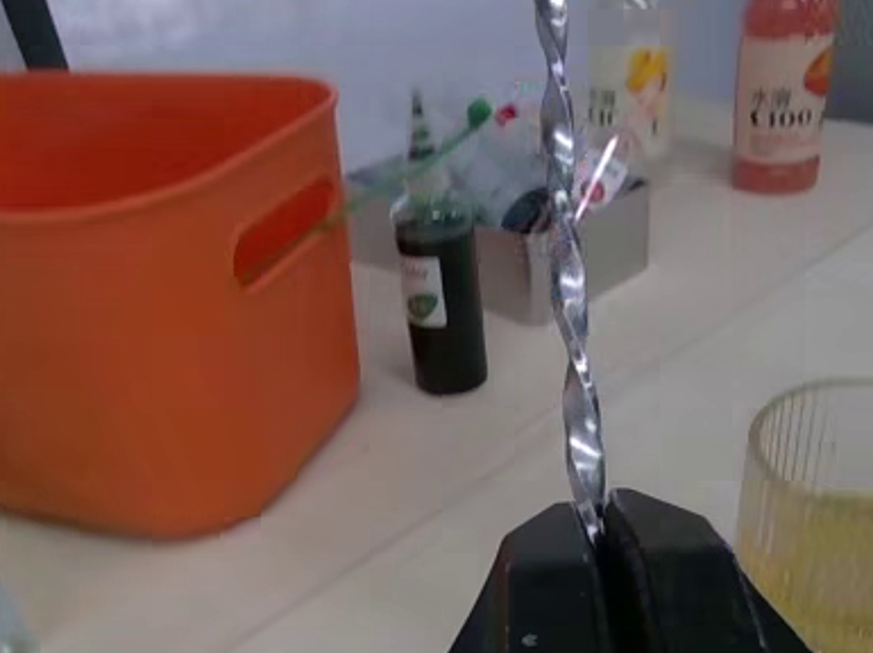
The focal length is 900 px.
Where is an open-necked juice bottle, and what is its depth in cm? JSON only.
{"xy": [790, 23], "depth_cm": 58.0}
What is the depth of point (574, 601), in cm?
7.0
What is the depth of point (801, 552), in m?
0.230
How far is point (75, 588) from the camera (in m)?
0.360
